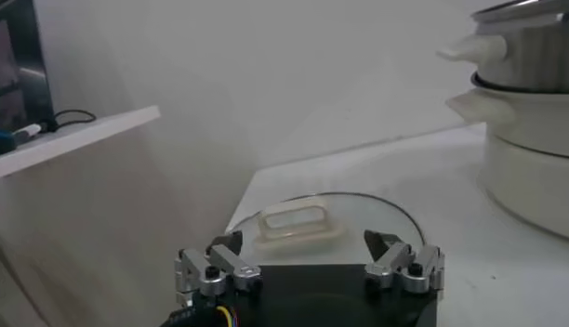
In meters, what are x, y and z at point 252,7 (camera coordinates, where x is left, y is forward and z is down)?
(0.062, 0.590, -0.301)

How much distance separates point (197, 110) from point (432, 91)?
49.7 centimetres

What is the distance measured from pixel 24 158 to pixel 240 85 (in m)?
0.405

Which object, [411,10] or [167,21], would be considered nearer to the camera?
[411,10]

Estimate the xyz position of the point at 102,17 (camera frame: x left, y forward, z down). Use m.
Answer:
(0.372, 0.624, -0.299)

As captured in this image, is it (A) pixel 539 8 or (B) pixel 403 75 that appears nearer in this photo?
(A) pixel 539 8

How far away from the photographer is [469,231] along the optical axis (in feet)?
1.112

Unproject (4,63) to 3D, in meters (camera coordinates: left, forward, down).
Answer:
(0.555, 0.608, -0.198)

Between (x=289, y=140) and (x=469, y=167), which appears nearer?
(x=469, y=167)

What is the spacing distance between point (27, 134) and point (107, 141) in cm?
28.5

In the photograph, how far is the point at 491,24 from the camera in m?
0.293

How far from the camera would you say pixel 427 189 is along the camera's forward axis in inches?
17.51

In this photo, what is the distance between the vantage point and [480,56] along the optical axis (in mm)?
287

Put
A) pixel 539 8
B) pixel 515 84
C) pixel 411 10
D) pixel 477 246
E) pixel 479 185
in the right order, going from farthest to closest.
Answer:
pixel 411 10
pixel 479 185
pixel 477 246
pixel 515 84
pixel 539 8

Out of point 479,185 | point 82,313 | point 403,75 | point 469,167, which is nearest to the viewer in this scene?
point 479,185

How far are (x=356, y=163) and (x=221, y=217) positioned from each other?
0.371 metres

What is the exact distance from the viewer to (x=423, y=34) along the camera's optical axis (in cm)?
57.6

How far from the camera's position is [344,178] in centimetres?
54.7

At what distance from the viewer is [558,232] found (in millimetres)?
290

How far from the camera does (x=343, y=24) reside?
58.3cm

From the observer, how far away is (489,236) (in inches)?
12.79

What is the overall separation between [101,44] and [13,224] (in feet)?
1.915

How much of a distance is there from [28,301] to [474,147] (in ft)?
3.929
